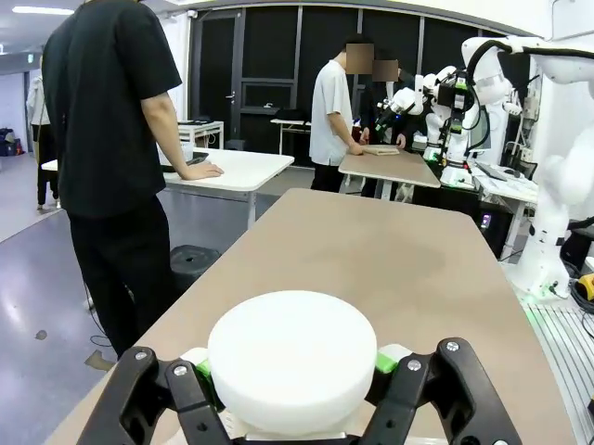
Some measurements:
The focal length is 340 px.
Q1. In this picture, how far from the camera is the white cap near (292,360), in meters?
A1. 0.11

Q2. Say the depth of point (538,195). [meters]
A2. 0.78

Q3. Give me the range from the camera to point (329,101). [meters]
A3. 2.11

